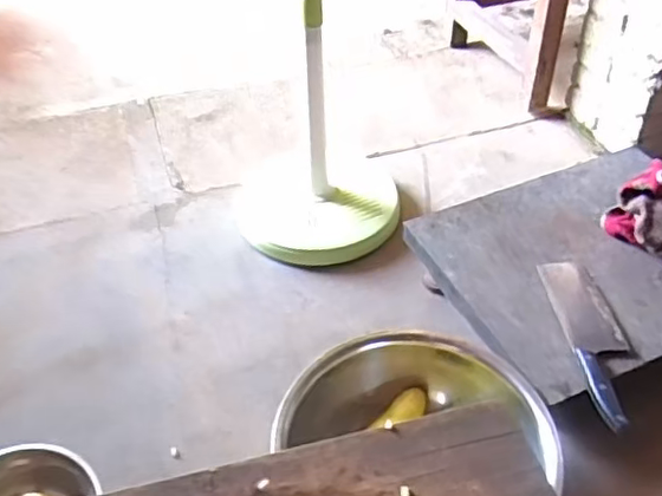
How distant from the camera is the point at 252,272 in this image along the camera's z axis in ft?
4.16

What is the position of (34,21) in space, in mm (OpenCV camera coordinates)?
(-903, -690, 2095)

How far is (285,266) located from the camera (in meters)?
1.28

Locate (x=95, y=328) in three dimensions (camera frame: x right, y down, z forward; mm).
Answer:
(-405, 139, 1180)

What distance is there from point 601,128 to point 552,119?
12.9cm

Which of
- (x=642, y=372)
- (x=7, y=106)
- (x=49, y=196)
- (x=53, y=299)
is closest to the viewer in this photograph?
(x=642, y=372)

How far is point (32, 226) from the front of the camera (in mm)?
1408

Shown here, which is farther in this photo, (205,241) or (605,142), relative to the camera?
(605,142)

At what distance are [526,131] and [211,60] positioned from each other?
883mm

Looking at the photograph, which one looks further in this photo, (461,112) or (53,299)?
(461,112)

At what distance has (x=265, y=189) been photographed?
1406 mm

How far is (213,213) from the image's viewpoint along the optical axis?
4.563 feet

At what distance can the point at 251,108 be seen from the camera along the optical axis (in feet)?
5.53

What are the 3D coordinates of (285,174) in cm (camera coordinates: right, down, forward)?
(-9.5, -15.4, 143.8)

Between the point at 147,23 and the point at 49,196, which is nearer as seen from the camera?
the point at 49,196

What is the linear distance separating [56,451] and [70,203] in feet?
2.22

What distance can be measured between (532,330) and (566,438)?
16.4cm

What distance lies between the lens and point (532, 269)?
1127mm

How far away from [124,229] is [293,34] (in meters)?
0.89

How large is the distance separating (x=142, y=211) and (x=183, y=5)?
103.8cm

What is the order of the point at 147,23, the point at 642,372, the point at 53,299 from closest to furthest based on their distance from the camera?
the point at 642,372 < the point at 53,299 < the point at 147,23

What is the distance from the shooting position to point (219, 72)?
186.4cm

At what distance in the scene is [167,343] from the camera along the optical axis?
3.810ft
